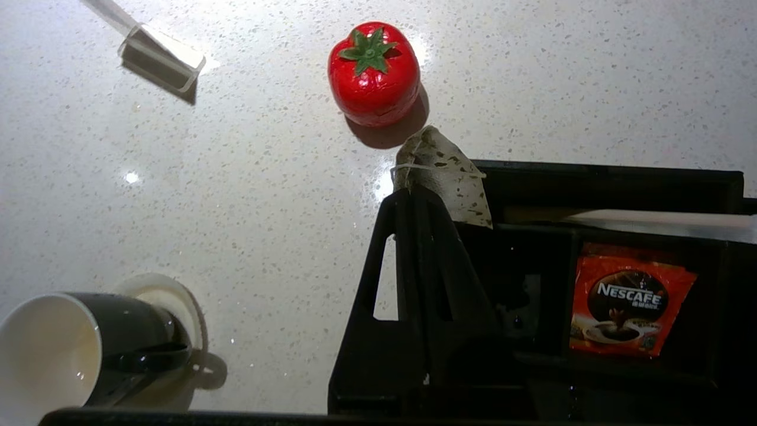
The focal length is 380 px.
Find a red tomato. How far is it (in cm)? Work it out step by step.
Pixel: (374, 71)
Edge pixels: (355, 27), (393, 122)
Size in the image = sqrt((393 - 355)**2 + (122 - 27)**2) = 102 px
Real size ~ 7.5 cm
Depth = focal length * real size / size in the image = 380 * 7.5 / 102 = 27.9 cm
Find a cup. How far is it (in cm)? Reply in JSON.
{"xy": [80, 336], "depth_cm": 29.0}
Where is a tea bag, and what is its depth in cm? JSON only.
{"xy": [434, 166], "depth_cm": 14.2}
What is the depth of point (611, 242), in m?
0.236
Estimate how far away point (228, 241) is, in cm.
34.6
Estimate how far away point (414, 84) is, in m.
0.293
